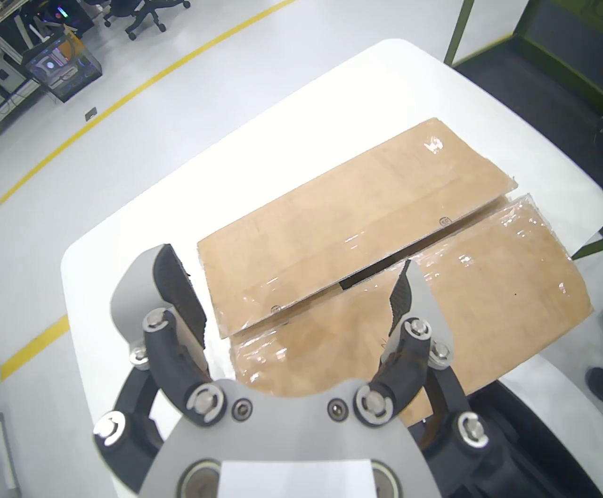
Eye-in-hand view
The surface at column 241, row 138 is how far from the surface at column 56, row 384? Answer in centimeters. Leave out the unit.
160.2
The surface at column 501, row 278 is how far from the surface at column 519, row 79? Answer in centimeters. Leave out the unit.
90.3
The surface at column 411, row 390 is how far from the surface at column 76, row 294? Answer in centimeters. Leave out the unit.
64.9
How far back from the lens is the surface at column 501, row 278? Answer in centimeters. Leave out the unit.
18.2
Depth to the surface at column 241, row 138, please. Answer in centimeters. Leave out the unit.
50.5
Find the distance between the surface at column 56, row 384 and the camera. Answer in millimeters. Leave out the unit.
1078
